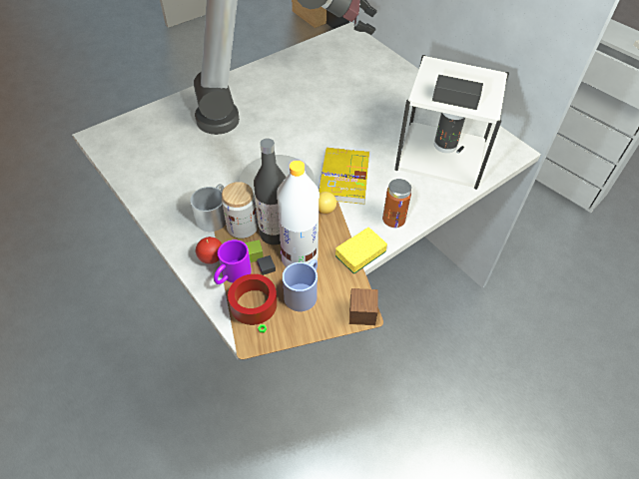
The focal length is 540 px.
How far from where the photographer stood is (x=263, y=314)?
1.184m

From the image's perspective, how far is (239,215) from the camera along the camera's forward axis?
1279 millimetres

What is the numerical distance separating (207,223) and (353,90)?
0.706 meters

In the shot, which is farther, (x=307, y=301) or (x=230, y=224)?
(x=230, y=224)

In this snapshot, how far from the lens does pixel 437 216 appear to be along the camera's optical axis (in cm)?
141.1

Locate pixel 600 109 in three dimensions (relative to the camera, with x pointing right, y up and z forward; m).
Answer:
(1.098, 0.510, 2.063)

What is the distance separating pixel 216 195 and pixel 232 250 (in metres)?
0.176

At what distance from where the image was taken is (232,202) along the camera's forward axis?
125.5 cm

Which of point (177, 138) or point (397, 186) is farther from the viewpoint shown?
point (177, 138)

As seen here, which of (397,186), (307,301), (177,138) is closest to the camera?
(307,301)

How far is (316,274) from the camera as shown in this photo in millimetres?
1185

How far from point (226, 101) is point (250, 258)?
0.495 metres

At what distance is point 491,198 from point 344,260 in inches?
30.67

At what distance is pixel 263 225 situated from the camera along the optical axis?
1.294m

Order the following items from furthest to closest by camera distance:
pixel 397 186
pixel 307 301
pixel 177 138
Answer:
pixel 177 138
pixel 397 186
pixel 307 301

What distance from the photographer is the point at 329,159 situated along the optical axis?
150.1cm

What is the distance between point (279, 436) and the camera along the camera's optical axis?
1.766 metres

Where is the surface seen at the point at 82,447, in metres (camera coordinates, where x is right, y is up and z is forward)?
(-0.750, -0.660, 1.744)

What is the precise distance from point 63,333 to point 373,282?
3.810ft

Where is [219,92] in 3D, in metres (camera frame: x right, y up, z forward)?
(-0.274, 0.403, 1.490)

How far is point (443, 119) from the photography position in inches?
57.70

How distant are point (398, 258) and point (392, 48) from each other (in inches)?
32.43
